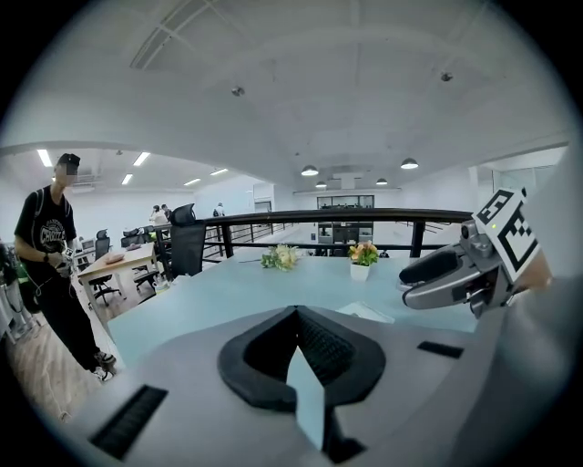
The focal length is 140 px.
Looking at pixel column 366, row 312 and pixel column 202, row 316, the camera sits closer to pixel column 366, row 312.
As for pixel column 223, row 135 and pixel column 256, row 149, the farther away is pixel column 256, row 149.
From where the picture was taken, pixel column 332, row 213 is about 775 mm away.
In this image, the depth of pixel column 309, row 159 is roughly 4746 mm.
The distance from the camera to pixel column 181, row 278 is 942 mm.
